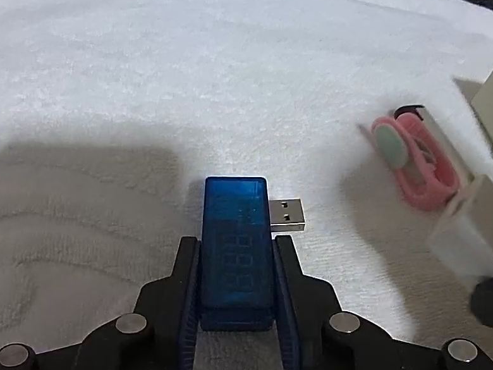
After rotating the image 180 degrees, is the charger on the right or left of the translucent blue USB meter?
Left.
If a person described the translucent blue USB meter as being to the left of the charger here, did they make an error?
No.
